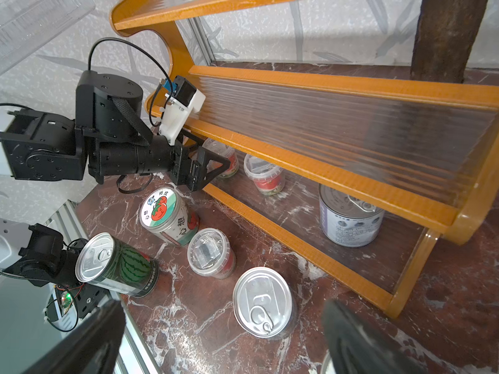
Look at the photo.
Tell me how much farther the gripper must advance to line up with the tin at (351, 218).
13.7 centimeters
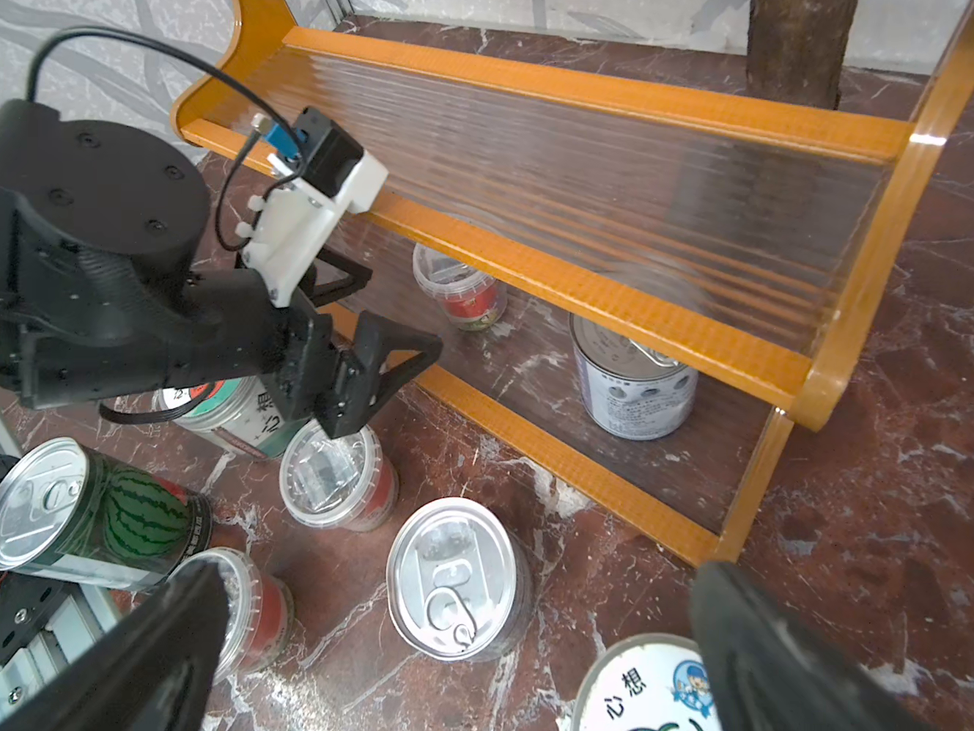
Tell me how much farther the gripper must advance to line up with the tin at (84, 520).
15.2 centimeters
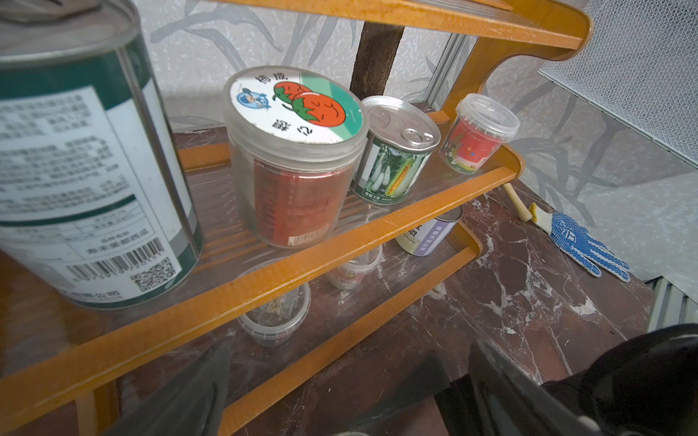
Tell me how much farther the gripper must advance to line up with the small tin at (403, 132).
15.1 centimeters
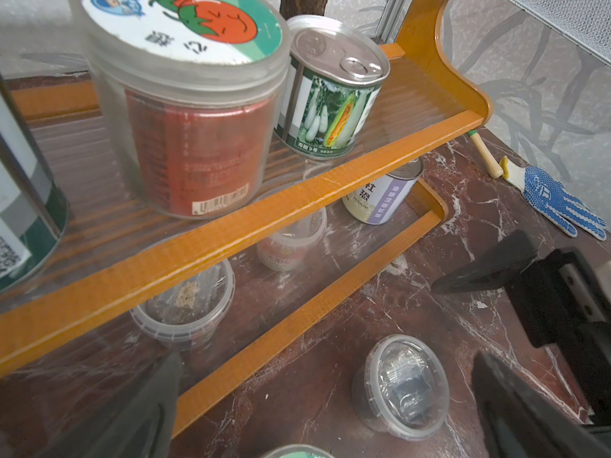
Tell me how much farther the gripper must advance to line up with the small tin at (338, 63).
14.8 centimeters
